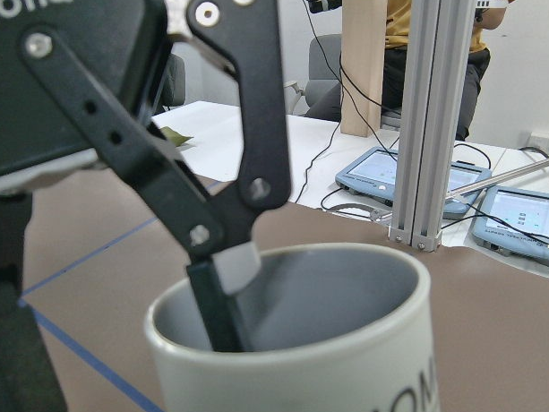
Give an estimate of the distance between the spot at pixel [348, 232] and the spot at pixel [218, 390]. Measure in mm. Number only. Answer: 545
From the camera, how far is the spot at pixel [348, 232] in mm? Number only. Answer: 632
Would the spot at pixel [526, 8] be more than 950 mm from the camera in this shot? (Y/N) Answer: Y
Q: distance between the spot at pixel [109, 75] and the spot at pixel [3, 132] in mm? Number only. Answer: 33
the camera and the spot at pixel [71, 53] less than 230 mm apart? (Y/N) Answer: Y
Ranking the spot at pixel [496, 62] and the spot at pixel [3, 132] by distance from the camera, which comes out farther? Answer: spot at pixel [496, 62]
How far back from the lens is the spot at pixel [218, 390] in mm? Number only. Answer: 101
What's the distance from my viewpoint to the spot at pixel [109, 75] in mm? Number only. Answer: 114
